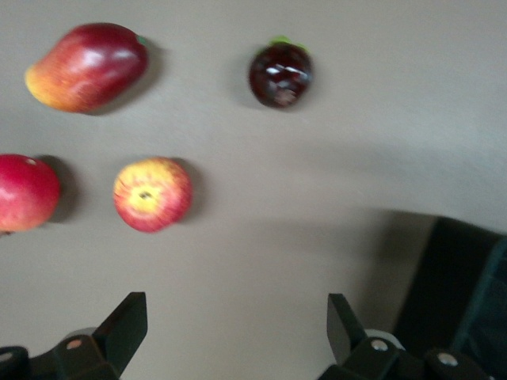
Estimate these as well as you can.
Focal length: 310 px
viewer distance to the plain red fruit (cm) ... 29.2
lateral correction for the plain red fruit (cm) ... left by 21.2
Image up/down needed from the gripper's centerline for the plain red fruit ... up
